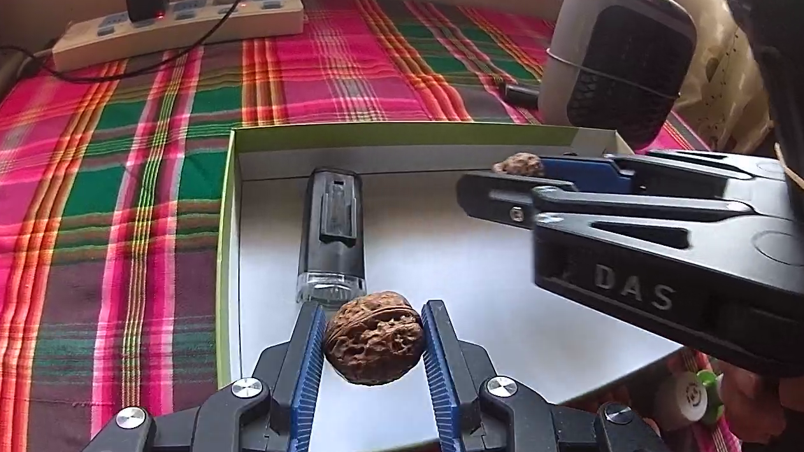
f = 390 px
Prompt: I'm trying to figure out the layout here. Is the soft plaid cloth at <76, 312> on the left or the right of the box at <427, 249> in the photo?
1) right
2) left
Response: 2)

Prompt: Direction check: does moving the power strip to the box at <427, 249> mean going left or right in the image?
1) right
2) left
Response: 1)

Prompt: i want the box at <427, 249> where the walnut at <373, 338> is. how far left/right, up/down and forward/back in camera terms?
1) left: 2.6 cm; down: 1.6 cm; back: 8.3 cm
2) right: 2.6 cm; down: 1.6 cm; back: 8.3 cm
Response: 1)

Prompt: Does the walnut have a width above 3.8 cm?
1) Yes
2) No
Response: 2)

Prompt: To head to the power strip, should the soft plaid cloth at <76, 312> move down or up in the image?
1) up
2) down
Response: 1)

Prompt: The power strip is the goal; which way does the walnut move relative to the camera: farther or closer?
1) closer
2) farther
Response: 2)

